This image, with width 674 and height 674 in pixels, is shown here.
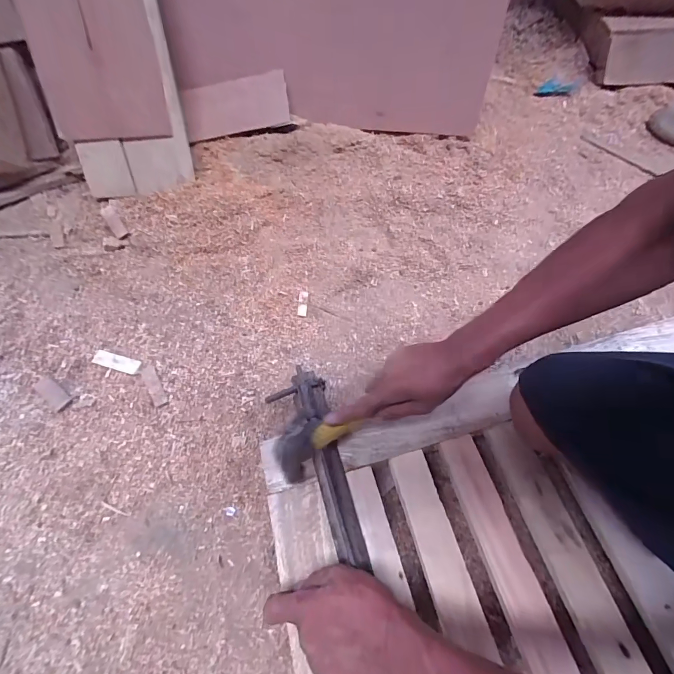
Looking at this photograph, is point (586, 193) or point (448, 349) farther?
point (586, 193)

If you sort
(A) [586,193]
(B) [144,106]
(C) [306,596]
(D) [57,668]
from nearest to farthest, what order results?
(C) [306,596] < (D) [57,668] < (B) [144,106] < (A) [586,193]

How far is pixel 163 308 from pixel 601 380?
695 millimetres

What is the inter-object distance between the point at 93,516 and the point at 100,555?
0.186ft

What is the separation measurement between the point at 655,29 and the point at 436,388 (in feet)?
4.048

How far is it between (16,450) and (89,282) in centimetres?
31.9

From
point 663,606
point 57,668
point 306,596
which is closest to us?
point 306,596

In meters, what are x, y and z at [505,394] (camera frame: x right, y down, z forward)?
(0.257, 0.088, 0.536)

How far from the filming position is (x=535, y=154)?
810 millimetres

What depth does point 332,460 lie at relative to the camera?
1.579 ft

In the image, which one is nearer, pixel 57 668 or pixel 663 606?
pixel 663 606

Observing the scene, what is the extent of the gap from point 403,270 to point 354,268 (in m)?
0.100

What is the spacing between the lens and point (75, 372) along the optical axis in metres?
0.628

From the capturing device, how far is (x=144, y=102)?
2.152 feet

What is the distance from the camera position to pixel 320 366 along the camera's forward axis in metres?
0.630

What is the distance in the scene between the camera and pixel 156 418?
59.4cm

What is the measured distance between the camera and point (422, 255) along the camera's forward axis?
0.717m

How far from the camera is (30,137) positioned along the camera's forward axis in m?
0.722

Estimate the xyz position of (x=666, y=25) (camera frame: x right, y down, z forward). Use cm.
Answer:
(86.7, -82.0, 92.6)

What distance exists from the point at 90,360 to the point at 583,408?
769mm

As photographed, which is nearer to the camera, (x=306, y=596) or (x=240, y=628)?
(x=306, y=596)

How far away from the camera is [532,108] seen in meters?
0.897

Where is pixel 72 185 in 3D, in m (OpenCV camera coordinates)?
(-0.575, -0.330, 0.764)
